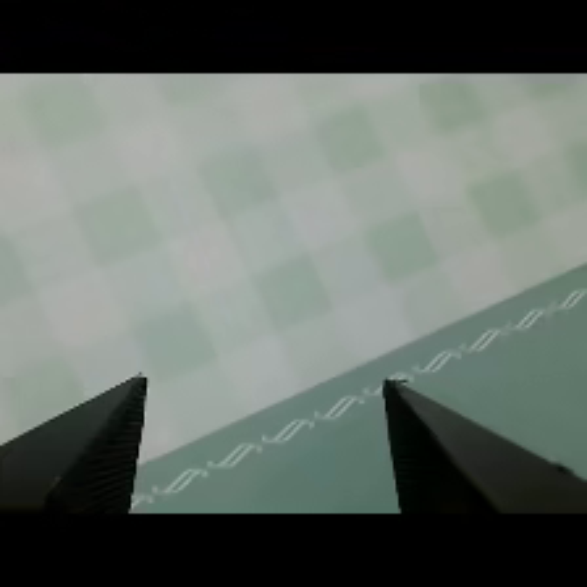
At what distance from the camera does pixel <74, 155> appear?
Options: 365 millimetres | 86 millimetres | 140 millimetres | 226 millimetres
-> 365 millimetres
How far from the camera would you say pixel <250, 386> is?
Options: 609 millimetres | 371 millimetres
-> 371 millimetres
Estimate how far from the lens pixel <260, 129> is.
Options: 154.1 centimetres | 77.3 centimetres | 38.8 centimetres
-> 38.8 centimetres
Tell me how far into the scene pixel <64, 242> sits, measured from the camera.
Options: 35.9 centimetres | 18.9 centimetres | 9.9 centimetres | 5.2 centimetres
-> 35.9 centimetres
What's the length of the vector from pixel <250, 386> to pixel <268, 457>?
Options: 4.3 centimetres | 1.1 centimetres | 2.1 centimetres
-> 4.3 centimetres
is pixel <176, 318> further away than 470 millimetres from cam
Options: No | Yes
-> No
